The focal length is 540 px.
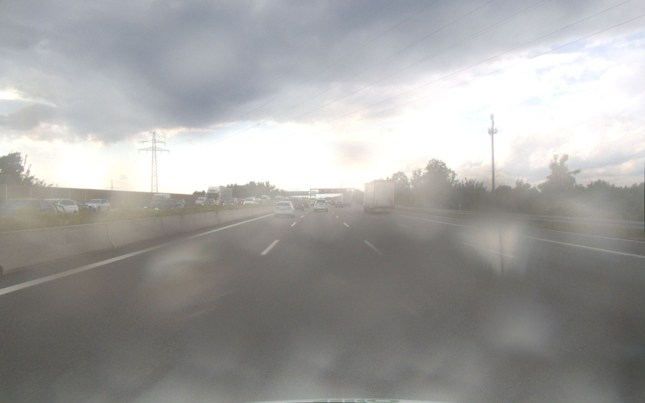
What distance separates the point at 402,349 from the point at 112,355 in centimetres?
298

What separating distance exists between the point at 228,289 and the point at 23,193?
62.4m

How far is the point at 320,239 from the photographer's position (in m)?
21.9

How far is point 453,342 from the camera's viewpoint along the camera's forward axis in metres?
6.00

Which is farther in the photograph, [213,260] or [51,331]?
[213,260]

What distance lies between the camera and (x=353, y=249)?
17684mm

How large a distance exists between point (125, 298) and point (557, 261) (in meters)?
11.1

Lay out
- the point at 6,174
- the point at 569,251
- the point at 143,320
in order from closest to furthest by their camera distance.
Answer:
1. the point at 143,320
2. the point at 569,251
3. the point at 6,174

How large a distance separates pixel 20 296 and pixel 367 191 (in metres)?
57.3

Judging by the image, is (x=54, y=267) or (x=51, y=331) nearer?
(x=51, y=331)

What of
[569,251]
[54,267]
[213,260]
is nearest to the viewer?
[54,267]

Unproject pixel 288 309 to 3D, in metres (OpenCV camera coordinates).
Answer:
(-0.56, 1.50, 7.66)

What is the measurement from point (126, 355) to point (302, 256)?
10145 millimetres

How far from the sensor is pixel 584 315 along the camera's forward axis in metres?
7.47

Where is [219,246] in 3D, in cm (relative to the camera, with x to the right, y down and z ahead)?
(-371, 158, 1853)

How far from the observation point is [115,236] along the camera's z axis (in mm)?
17429

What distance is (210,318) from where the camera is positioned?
7.21 metres

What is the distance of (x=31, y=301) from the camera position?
27.1 ft

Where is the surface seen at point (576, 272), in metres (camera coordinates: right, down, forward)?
(5.60, 1.59, 12.20)

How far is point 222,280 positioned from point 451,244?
1156cm

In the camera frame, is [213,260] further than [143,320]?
Yes

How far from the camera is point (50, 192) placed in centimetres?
6858

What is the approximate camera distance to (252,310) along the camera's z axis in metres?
7.65
